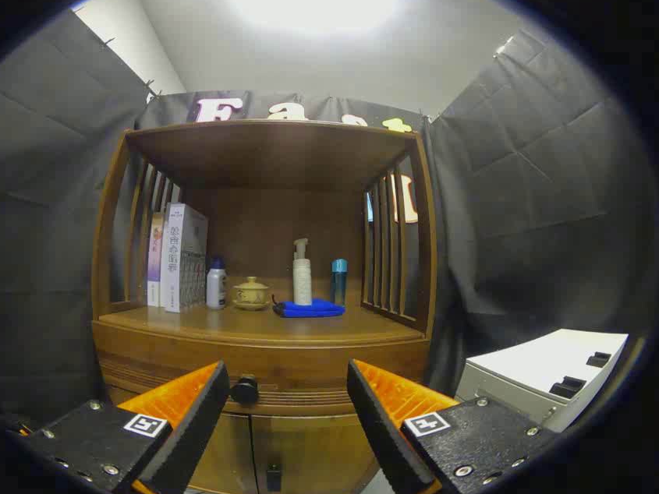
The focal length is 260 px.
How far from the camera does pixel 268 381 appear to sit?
1.000ft

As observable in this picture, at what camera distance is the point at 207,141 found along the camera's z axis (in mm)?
425

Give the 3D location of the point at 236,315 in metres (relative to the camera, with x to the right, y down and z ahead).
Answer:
(-0.185, 0.161, 0.475)

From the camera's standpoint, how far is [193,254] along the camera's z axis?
51.4 cm

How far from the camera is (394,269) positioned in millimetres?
522

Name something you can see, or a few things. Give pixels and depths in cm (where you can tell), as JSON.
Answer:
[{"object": "teal-capped bottle", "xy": [339, 281], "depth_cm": 61.7}, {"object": "lidded ceramic pot", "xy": [253, 293], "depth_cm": 54.5}, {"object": "folded blue cloth", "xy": [311, 309], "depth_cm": 51.5}, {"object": "wooden cabinet", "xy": [264, 347], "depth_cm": 30.9}, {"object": "small dark handle", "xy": [272, 476]}, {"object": "square black-and-white marker tag", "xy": [146, 424], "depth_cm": 4.9}]

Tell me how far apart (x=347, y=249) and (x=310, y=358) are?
45.2 cm

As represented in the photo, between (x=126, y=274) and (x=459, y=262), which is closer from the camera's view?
(x=126, y=274)

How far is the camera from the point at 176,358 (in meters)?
0.284

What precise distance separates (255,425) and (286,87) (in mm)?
2124

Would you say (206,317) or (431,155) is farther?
(431,155)

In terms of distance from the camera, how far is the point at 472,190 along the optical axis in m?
1.091

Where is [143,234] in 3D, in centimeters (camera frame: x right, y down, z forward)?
(-39.4, -3.4, 44.1)

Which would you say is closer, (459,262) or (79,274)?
(79,274)

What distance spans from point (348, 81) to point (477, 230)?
156.0cm

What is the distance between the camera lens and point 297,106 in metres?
1.177

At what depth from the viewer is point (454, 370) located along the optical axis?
1.004m

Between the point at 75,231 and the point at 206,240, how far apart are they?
0.610 meters
